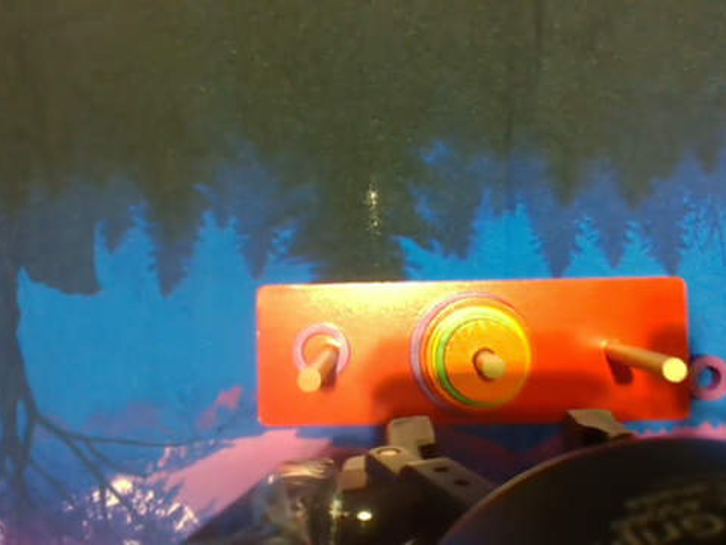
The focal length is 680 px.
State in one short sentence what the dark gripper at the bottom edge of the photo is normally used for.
It is used for grasping and holding objects.
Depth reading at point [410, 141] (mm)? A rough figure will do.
298 mm
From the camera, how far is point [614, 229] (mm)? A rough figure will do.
294 mm
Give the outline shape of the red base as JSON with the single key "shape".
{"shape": "rectangle"}
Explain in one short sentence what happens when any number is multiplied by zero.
The result is always zero.
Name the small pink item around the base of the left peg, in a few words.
A small pink ring
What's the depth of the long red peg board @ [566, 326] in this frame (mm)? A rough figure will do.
285 mm
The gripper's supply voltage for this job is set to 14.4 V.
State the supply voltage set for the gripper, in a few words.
14.4 V
